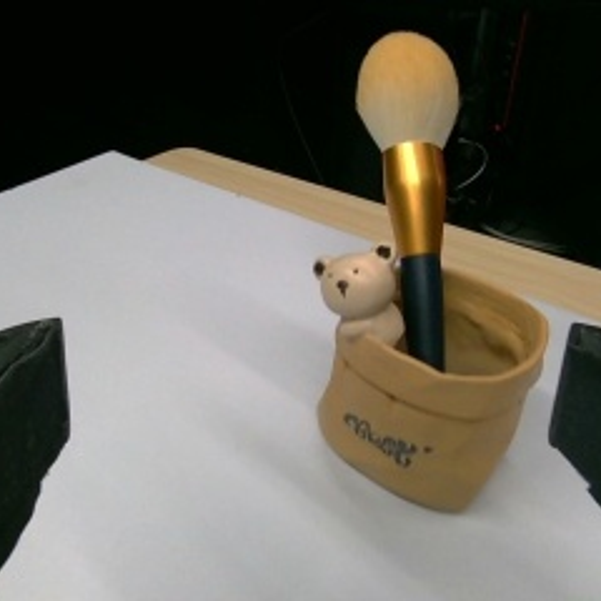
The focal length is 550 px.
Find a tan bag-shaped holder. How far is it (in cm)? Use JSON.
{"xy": [416, 421], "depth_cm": 20.1}
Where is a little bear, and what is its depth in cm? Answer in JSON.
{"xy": [356, 276], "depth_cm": 19.5}
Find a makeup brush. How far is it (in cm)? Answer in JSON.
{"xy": [409, 81], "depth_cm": 21.6}
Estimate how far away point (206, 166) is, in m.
0.611
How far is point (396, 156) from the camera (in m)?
0.225
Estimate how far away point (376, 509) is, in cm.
22.8
